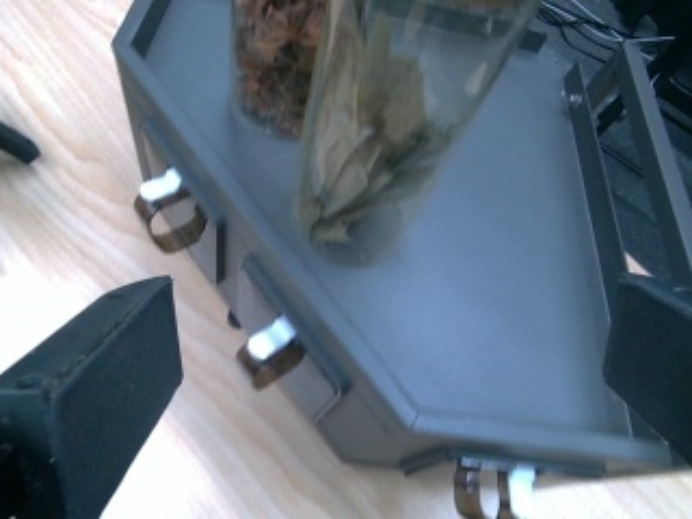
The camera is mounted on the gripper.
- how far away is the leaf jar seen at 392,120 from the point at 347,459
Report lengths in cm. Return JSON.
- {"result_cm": 22.0}
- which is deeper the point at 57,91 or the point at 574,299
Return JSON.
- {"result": "point at 57,91"}
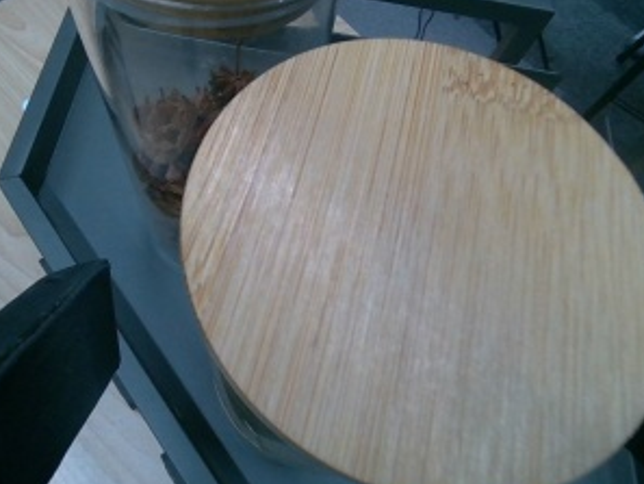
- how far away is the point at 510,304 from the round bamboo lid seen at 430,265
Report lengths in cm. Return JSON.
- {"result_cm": 1.1}
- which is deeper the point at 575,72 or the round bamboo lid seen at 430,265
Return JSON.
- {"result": "point at 575,72"}
